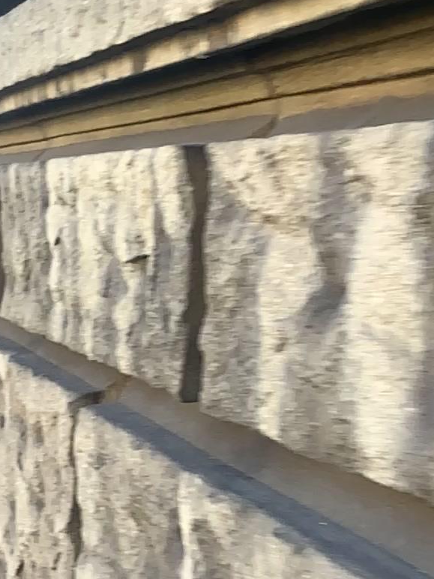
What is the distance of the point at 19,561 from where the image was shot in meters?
1.82

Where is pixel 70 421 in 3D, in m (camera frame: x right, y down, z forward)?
(-0.19, 0.17, 1.53)

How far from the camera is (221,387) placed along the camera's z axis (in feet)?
3.50

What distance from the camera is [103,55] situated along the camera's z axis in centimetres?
131

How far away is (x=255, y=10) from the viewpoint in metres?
1.00

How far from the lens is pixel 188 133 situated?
1.22 meters

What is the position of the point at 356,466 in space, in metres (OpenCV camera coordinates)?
(0.10, 0.13, 0.86)

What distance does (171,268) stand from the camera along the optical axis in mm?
1180

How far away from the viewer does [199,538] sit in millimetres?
1095

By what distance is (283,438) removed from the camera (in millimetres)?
940

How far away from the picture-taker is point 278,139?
37.1 inches
